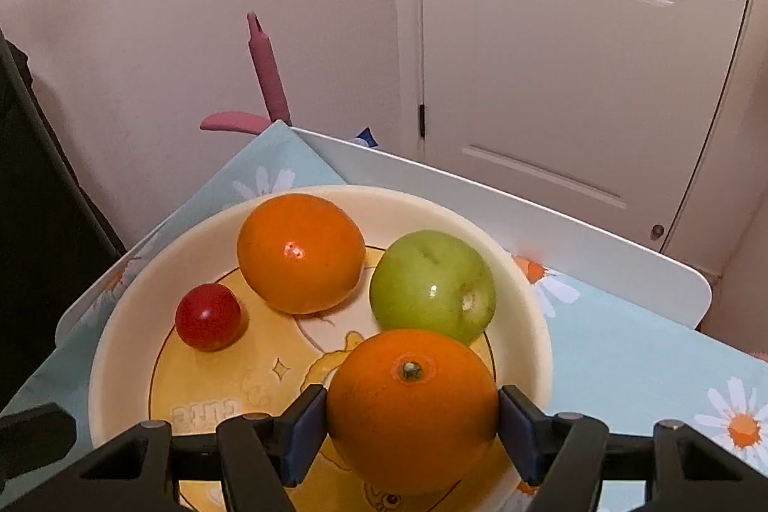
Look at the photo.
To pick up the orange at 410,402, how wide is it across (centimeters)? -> 4.8 cm
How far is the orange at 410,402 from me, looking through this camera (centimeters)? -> 11.8 cm
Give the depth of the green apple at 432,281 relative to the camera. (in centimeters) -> 18.2 cm
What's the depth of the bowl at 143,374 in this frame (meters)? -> 0.196 m
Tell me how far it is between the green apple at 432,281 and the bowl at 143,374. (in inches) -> 5.7 in
